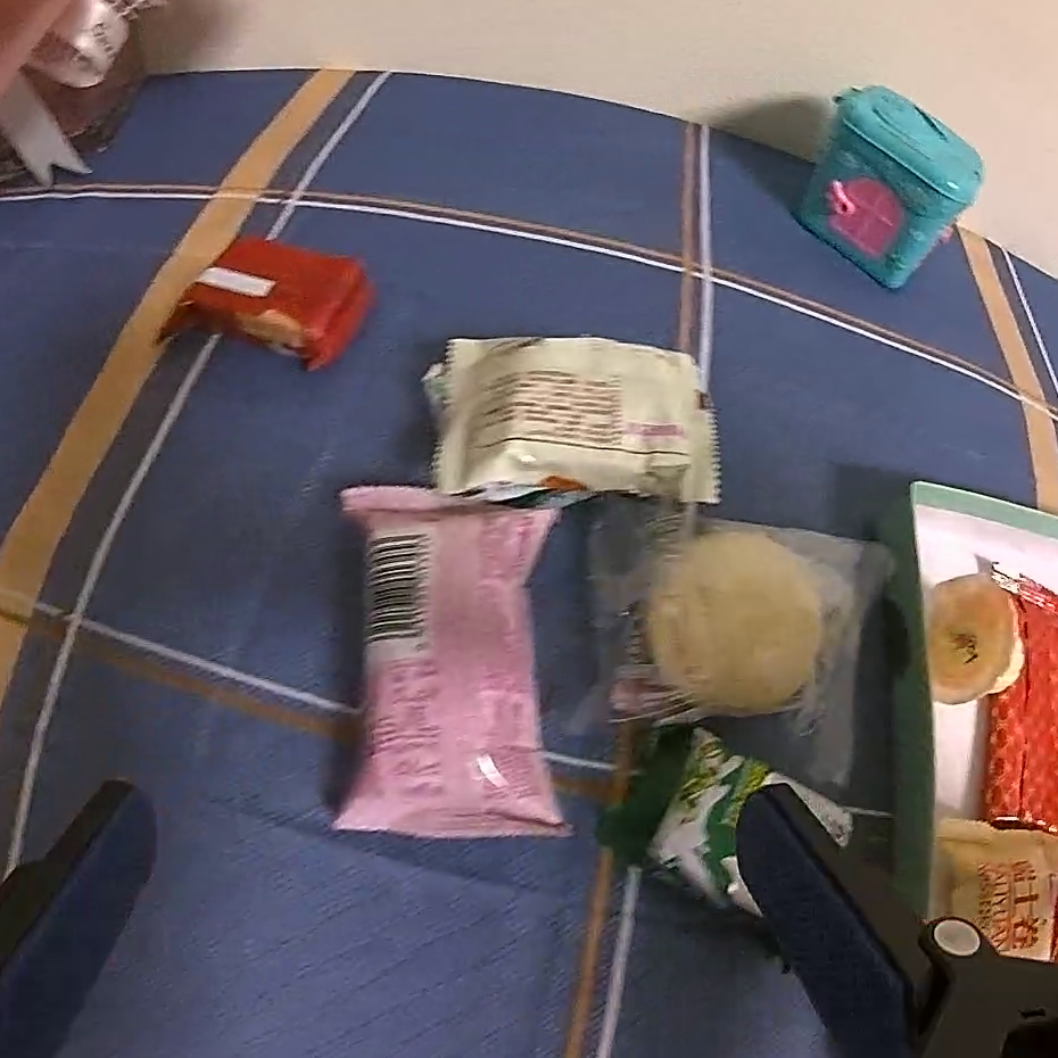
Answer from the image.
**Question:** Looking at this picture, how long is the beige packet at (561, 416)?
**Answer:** 9.1 centimeters

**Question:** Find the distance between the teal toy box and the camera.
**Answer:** 24.6 centimeters

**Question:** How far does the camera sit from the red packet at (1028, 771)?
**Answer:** 19.2 centimeters

